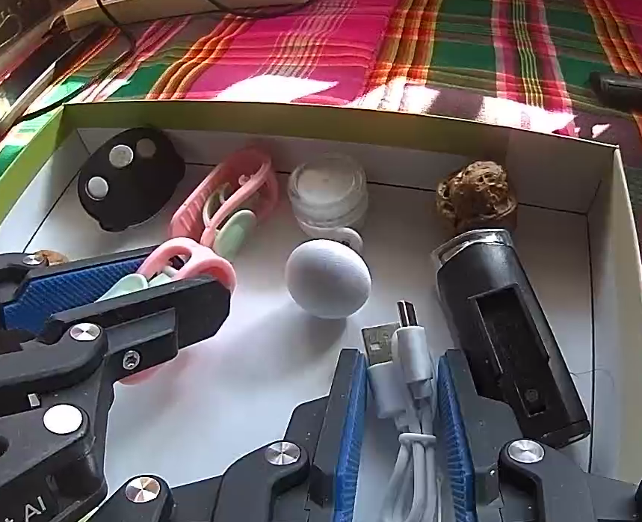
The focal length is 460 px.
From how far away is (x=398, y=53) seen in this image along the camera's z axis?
242 mm

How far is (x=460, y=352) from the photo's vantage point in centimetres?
11.2

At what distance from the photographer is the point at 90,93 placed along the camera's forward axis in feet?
0.890

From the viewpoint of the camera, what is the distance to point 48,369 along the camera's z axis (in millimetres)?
75

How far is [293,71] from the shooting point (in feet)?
0.790

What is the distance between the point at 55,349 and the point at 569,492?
0.099 m

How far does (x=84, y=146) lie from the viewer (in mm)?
211

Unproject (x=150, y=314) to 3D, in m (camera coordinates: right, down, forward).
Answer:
(-0.043, 0.013, 0.109)

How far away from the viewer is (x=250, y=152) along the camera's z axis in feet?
0.553

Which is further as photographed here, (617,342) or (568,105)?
(568,105)

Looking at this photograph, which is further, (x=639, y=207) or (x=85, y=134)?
(x=85, y=134)

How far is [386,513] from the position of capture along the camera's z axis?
0.105 metres

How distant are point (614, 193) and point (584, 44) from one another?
7.13 inches

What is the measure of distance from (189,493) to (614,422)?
10.1 cm

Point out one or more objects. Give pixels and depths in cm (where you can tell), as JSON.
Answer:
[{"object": "pink holder", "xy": [202, 262], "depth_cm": 13.6}, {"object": "coiled white USB cable", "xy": [415, 466]}, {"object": "black lighter-like case", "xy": [513, 339], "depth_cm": 10.8}]

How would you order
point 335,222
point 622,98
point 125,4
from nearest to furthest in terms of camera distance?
1. point 335,222
2. point 622,98
3. point 125,4

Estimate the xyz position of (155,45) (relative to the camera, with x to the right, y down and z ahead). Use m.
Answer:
(-0.129, -0.157, 0.301)

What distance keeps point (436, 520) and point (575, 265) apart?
9.6cm
